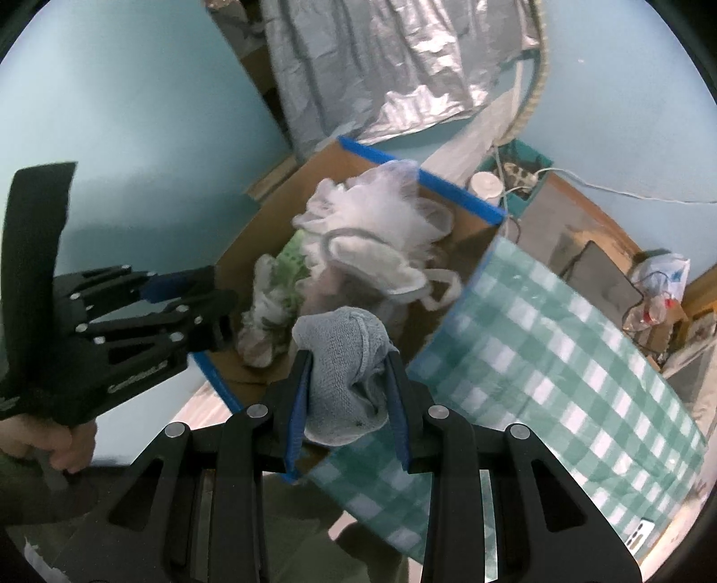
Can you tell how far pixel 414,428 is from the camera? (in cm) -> Its depth is about 7.1 centimeters.
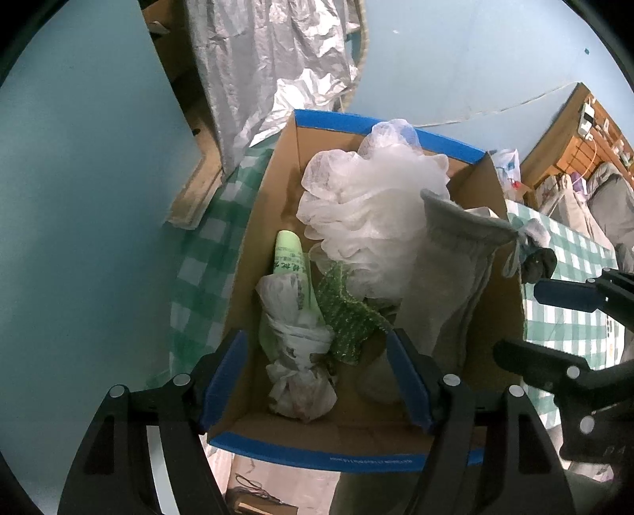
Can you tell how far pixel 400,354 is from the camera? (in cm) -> Its depth is about 9.4 centimeters.
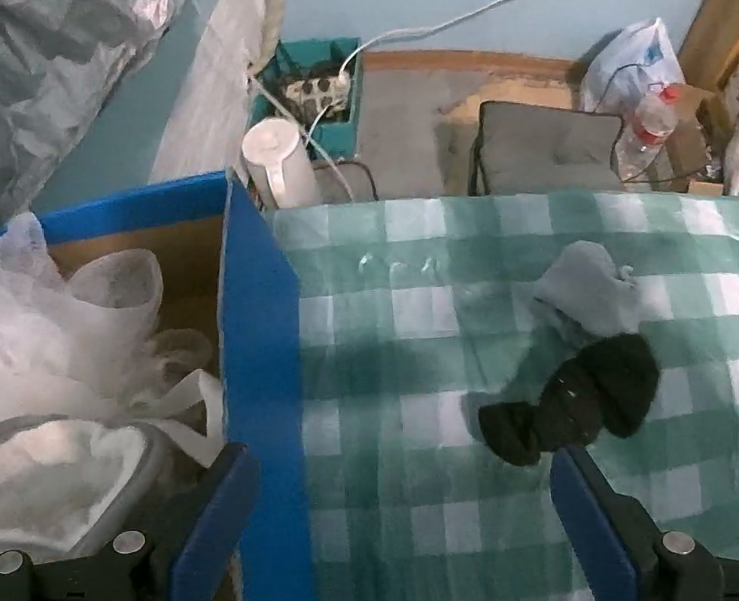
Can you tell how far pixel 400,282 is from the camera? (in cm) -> Its depth is about 26.5 centimeters.
